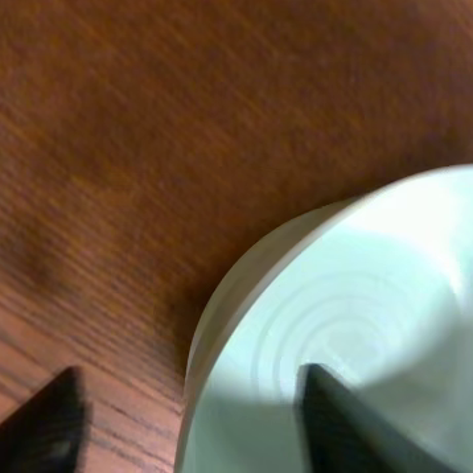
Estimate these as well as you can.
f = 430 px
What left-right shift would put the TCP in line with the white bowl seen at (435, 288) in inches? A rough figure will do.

Right by 3 inches.

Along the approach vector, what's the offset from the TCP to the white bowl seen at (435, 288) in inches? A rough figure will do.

2 inches.

